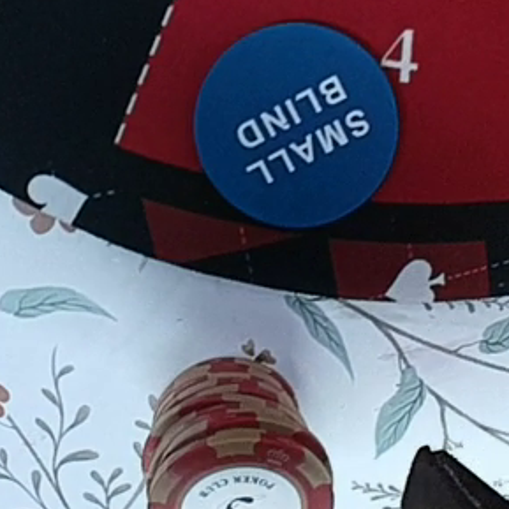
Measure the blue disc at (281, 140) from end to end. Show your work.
True size ≈ 4.8 cm
Opposite edges: (225, 197), (369, 54)
Size in the image = √((369 − 225)² + (197 − 54)²) = 203 px
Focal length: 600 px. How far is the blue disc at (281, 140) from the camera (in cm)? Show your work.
Depth = focal length × true size ÷ size in the image = 600 × 4.8 ÷ 203 = 14.2 cm
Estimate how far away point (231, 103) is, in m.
0.139
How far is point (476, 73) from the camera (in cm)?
13.6
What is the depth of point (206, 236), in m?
0.148
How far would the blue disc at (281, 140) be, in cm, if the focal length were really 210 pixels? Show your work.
Depth = focal length × true size ÷ size in the image = 210 × 4.8 ÷ 203 = 5.0 cm
